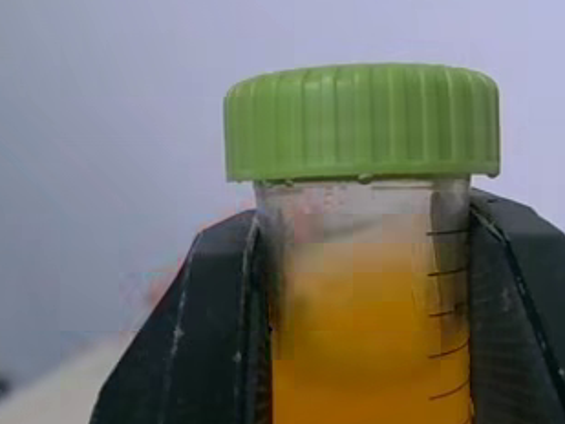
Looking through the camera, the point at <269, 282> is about 0.089 metres away.
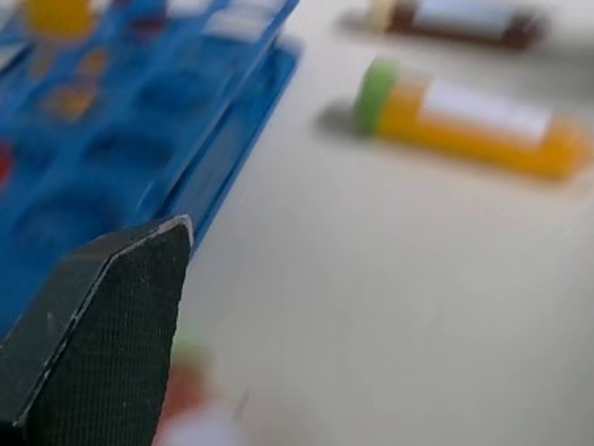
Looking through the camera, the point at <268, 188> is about 0.263 metres away.
